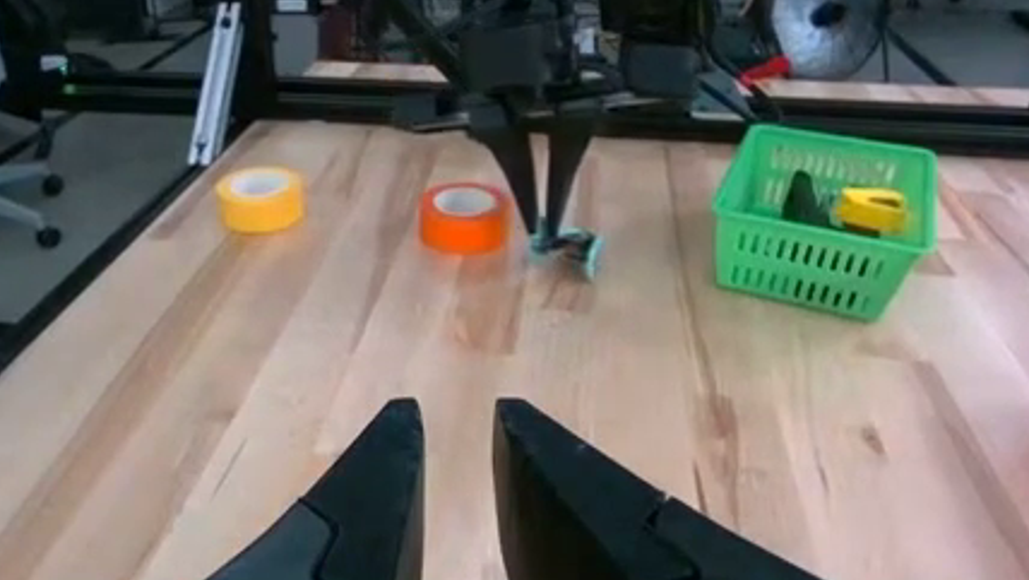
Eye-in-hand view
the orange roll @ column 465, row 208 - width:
58 mm
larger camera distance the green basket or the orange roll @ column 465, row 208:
The orange roll
